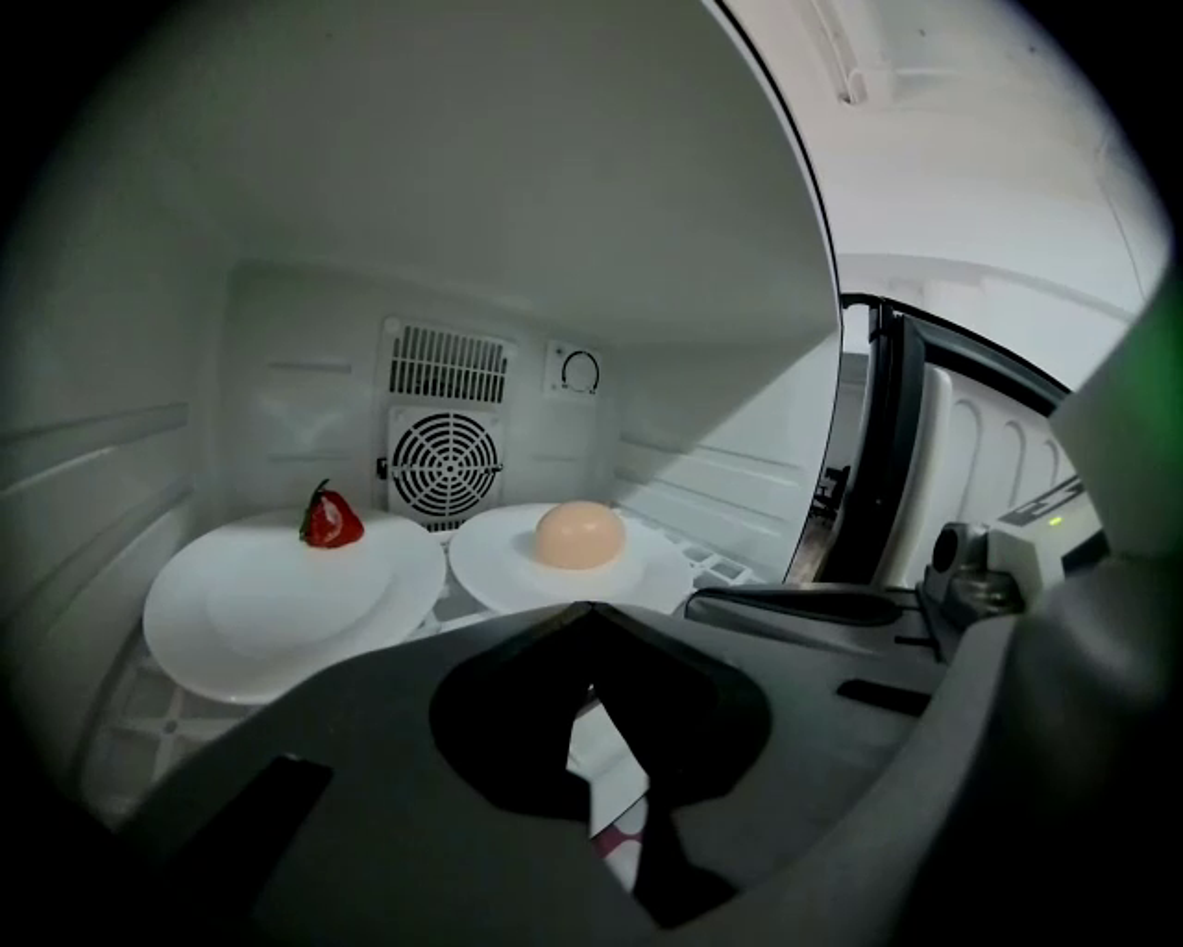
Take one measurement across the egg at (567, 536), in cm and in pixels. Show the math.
True span ~ 5.0 cm
Endpoints: (535, 536), (623, 536)
Span in pixels = 623 - 535 = 88 px
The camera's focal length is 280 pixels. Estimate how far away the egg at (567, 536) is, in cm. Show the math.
Depth = focal length * true span / span in pixels = 280 * 5.0 / 88 = 15.9 cm
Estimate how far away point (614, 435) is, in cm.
29.6
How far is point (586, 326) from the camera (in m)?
0.225
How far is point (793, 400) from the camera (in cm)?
17.4
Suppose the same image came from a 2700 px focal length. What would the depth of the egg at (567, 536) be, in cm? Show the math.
Depth = focal length * true span / span in pixels = 2700 * 5.0 / 88 = 153.4 cm
